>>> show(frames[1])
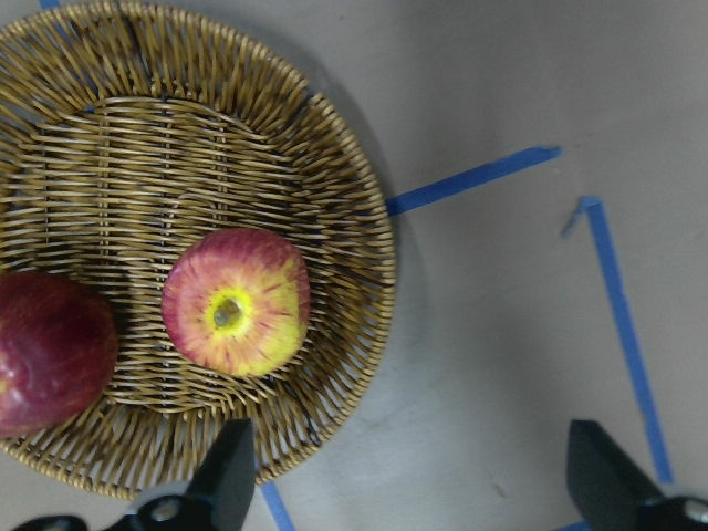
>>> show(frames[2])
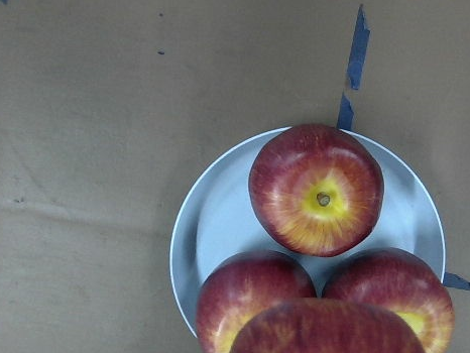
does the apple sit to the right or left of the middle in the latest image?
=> Right.
